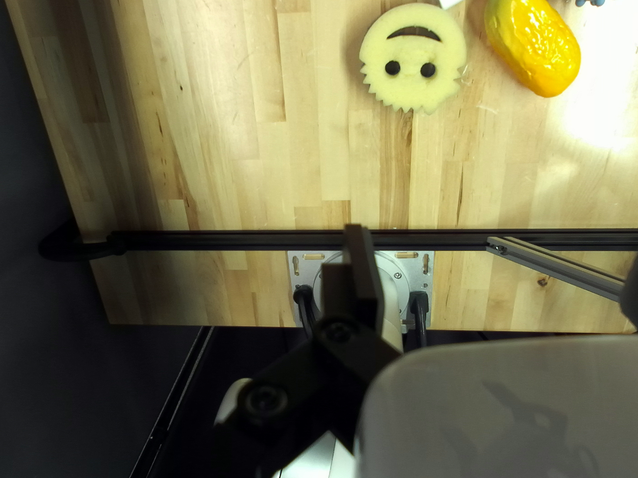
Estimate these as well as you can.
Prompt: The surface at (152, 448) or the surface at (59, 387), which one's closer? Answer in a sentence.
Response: The surface at (59, 387) is nearer the lens.

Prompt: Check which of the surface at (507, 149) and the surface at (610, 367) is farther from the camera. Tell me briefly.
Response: The surface at (507, 149), I'd say.

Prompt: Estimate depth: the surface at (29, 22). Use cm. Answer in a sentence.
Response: Its depth is about 51.3 centimetres.

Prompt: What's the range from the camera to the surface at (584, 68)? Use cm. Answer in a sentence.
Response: The camera is 48.6 centimetres from the surface at (584, 68).

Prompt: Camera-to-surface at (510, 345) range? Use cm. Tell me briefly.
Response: 7.9 centimetres from the camera.

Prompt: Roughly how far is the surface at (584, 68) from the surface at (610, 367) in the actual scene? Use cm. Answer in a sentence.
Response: They're about 50.6 centimetres apart.

